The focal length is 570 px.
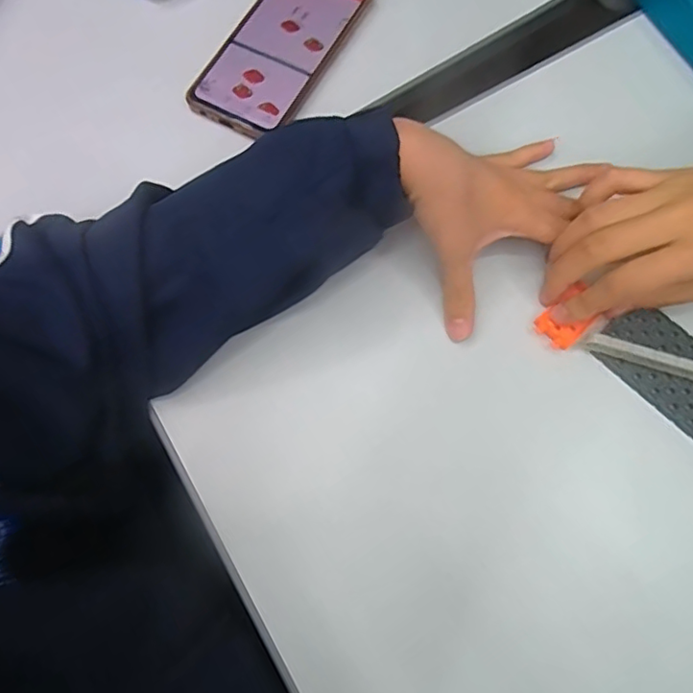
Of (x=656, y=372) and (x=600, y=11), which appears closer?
(x=656, y=372)

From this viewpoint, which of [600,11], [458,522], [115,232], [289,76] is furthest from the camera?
[600,11]

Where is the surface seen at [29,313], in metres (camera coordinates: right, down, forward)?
(-0.159, -0.017, 0.273)

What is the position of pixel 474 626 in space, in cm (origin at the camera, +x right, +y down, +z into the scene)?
(6.9, 15.2, 32.3)

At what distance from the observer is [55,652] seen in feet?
0.743

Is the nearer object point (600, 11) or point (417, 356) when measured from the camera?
point (417, 356)

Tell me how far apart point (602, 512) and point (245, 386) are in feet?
0.710

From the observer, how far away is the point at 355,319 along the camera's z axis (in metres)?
0.354

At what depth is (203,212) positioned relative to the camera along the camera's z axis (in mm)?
304

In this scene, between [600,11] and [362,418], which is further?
[600,11]

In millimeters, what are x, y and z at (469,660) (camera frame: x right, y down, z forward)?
(65, 168, 318)

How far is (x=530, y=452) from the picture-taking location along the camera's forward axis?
34.6 cm

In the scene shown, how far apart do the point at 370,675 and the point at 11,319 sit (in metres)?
0.263

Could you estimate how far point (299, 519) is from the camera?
0.339 metres

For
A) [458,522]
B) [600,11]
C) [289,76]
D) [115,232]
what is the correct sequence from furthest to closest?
[600,11]
[289,76]
[458,522]
[115,232]

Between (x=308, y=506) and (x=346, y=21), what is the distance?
349 millimetres

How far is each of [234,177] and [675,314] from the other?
11.12 inches

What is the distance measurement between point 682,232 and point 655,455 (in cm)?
12.7

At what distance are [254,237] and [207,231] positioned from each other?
0.027 metres

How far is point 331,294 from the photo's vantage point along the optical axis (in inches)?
14.07

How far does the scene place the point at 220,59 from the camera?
15.74 inches

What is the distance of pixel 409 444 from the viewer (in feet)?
1.145

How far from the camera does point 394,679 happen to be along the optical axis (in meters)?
0.315
